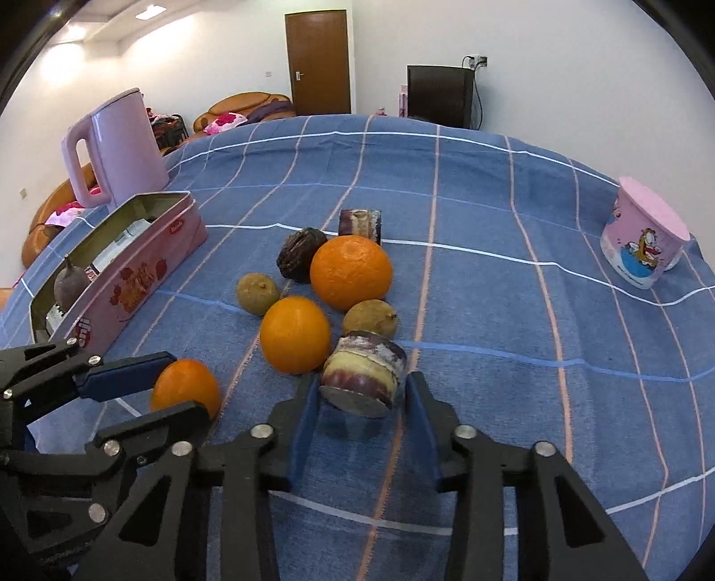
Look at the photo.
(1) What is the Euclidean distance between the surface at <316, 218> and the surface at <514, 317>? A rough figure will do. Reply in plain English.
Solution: Straight line: 18 centimetres.
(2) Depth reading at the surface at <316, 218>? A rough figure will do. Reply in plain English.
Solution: I'd say 23 centimetres.
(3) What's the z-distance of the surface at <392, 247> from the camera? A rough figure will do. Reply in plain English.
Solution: 20 centimetres.
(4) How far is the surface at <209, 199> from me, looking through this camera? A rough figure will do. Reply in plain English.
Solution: 29 centimetres or so.
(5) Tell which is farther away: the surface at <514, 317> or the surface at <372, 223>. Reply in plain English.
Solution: The more distant is the surface at <372, 223>.
